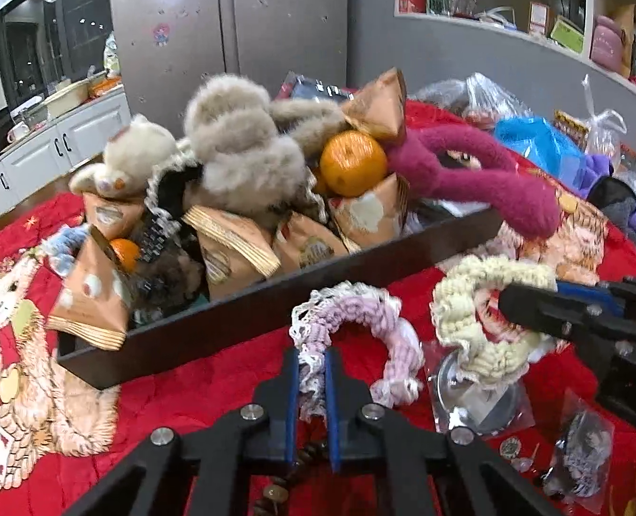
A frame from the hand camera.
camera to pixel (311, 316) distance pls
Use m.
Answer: I'd say 0.128 m.
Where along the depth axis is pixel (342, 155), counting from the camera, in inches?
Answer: Approximately 6.1 in.
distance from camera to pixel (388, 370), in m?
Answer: Roughly 0.121 m from the viewpoint.
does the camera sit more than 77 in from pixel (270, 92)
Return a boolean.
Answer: False
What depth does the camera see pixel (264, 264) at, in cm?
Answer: The depth is 12.7 cm.
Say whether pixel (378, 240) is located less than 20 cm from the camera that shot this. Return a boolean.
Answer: True
